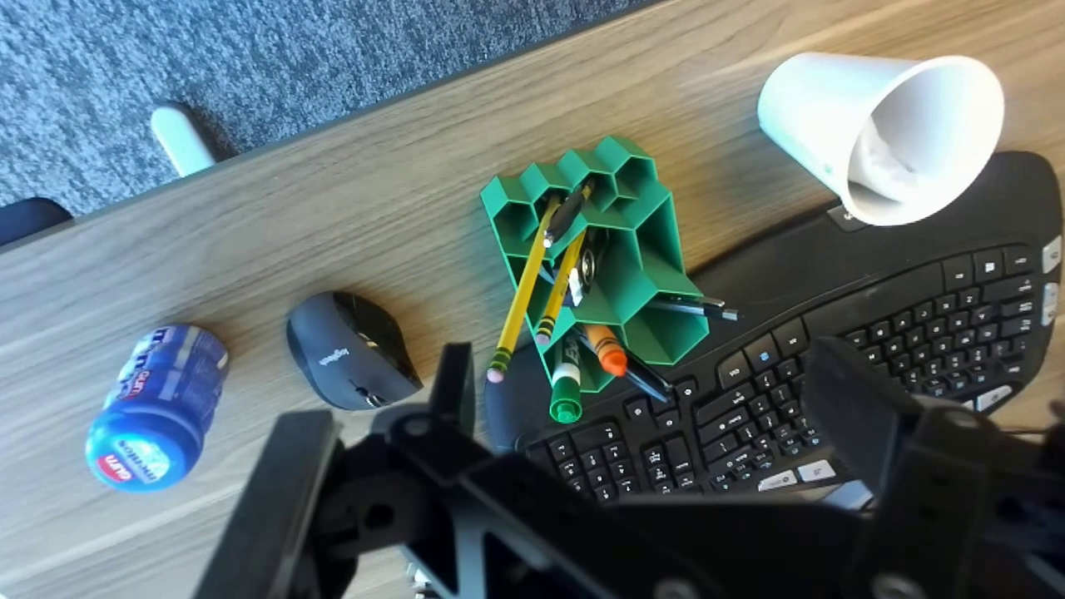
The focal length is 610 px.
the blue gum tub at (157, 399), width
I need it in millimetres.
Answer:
around 58 mm
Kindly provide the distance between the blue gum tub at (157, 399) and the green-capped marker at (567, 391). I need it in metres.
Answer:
around 0.226 m
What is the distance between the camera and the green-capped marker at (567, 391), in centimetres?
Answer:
around 35.1 cm
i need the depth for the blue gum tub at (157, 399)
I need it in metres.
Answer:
around 0.334 m
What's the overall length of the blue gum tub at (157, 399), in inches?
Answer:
around 4.2 in
